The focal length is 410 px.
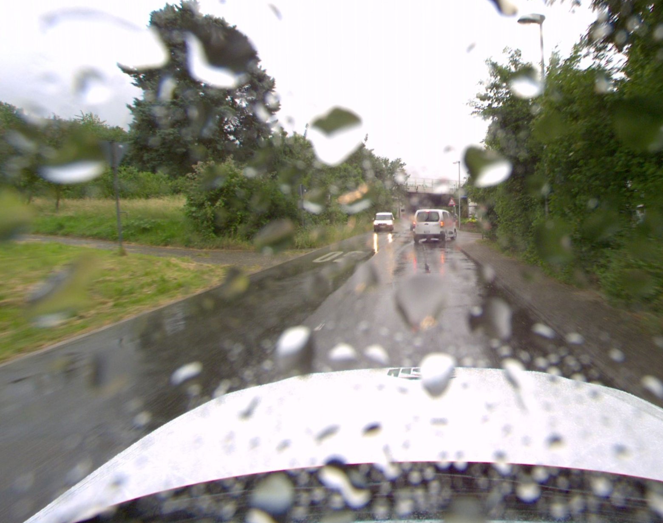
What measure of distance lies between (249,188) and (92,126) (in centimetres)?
6950

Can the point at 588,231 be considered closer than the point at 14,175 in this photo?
Yes

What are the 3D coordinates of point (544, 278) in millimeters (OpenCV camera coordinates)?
(4309, 369, 7748)

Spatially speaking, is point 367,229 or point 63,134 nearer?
point 63,134

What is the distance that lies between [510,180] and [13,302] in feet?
37.2

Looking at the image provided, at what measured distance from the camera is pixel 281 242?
1961cm

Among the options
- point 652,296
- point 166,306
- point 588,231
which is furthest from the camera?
point 166,306

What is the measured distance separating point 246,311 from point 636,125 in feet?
56.4

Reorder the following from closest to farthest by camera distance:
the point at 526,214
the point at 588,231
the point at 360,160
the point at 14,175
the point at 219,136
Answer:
the point at 588,231 < the point at 526,214 < the point at 219,136 < the point at 14,175 < the point at 360,160

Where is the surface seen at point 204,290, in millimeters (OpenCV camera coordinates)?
(-2630, 569, 9920)

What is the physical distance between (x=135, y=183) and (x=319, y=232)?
1435 inches

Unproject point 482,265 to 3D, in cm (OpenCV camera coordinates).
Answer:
(420, 13, 1090)

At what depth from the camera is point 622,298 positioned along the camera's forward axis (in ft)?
16.7

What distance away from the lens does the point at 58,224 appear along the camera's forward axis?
66.4 ft

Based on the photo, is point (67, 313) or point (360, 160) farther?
point (360, 160)

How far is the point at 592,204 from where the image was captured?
637 cm

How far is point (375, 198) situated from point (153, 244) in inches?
1900

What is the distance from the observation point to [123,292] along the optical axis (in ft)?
29.1

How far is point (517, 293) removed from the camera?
6.87 meters

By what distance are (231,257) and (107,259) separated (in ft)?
17.4

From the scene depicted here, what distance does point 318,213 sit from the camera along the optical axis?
89.1ft

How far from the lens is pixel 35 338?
21.6 ft

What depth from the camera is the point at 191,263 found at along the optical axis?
13.3m
